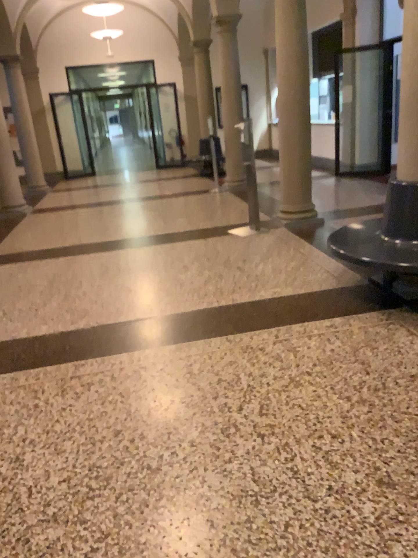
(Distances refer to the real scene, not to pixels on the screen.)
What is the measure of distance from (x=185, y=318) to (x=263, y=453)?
1.55 metres

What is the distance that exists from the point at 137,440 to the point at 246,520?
70 centimetres

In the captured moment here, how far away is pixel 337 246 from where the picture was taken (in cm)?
352

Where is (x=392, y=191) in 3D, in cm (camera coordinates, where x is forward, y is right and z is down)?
(345, 136, -60)

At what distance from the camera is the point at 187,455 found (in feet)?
6.89

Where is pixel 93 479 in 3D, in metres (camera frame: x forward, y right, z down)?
(2.01, -0.49, 0.89)

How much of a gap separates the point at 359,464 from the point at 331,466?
119mm

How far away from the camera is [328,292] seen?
144 inches

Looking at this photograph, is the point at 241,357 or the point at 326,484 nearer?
the point at 326,484

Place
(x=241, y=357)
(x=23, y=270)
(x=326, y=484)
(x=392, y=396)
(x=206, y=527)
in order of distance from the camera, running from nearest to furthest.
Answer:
(x=206, y=527)
(x=326, y=484)
(x=392, y=396)
(x=241, y=357)
(x=23, y=270)

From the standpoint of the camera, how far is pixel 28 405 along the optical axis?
2592 millimetres

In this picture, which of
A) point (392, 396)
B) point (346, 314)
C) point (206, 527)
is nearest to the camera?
point (206, 527)

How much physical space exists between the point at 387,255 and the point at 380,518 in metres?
1.91

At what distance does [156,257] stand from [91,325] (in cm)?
160

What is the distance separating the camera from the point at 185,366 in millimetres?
2846

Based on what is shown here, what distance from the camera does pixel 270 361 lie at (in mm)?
2793

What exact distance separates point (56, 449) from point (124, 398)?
46 centimetres

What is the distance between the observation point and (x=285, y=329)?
318 cm

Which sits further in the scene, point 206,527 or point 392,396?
point 392,396

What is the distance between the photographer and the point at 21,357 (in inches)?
124

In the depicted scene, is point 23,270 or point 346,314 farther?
point 23,270

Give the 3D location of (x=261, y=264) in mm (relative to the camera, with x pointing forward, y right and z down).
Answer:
(4484, 513, -88)

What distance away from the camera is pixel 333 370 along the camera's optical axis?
264 cm
